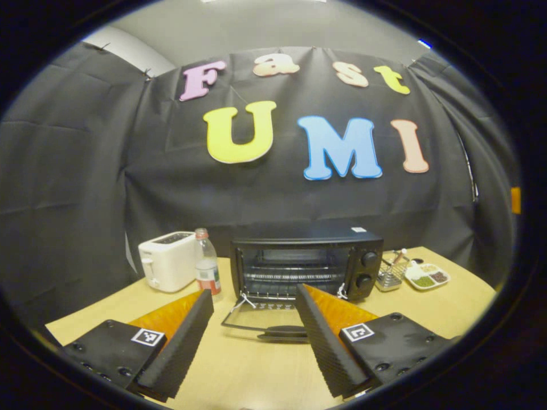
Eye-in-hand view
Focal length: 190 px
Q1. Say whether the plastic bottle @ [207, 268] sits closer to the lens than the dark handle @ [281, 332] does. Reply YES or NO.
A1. NO

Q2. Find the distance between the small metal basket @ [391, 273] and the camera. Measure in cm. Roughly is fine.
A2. 44

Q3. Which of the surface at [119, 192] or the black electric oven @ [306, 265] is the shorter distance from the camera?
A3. black electric oven @ [306, 265]

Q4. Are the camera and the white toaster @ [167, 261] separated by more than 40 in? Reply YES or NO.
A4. NO

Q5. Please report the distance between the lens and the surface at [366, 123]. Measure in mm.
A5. 722

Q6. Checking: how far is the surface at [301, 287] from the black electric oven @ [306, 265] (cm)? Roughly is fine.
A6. 49

